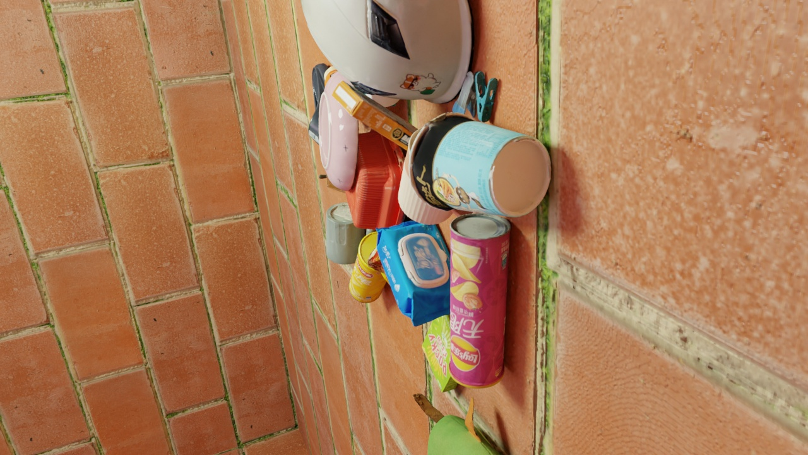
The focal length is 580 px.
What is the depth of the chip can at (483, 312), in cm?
70.0
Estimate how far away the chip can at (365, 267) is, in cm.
107.7
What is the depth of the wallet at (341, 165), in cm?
108.1
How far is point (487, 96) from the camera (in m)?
0.635
